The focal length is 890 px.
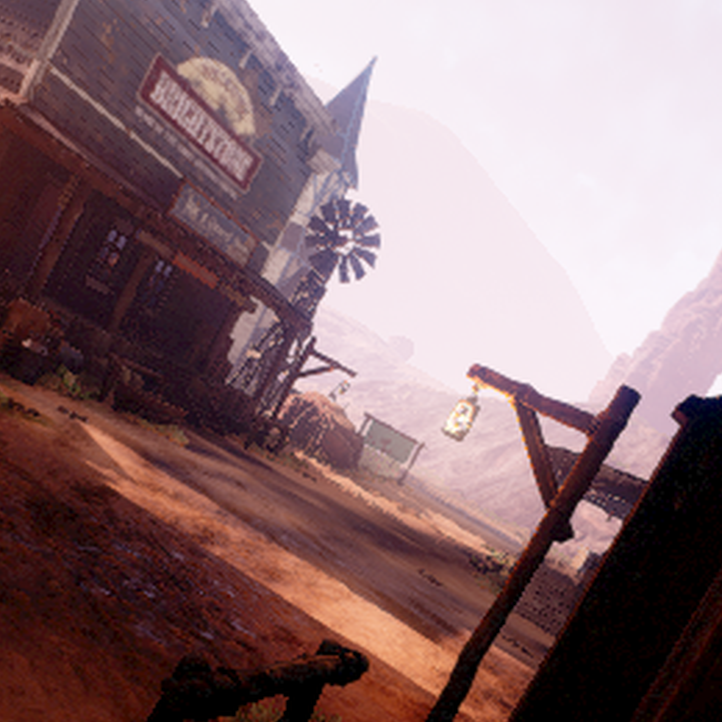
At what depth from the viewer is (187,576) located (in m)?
8.27

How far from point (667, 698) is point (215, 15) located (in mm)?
22352

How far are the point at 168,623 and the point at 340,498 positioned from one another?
15654mm

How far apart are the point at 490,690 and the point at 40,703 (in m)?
6.90

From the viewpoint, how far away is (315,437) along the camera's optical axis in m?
32.9

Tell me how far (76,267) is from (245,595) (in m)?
14.1

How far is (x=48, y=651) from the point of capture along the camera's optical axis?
515cm

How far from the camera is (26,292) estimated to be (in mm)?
17626

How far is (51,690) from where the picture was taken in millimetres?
4676

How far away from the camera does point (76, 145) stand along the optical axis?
17765 millimetres

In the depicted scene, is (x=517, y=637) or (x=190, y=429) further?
(x=190, y=429)

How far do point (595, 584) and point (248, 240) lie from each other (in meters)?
20.6

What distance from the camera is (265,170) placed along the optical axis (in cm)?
2540

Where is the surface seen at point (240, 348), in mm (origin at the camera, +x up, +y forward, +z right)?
(362, 50148, -6701)

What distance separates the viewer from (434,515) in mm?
35069

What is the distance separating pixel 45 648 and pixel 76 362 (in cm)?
1258

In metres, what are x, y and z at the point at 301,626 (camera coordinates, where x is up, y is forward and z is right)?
(-2.69, 8.63, -0.61)

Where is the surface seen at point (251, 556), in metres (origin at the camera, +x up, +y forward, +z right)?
(-2.40, 10.52, -1.33)

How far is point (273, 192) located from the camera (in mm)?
26110
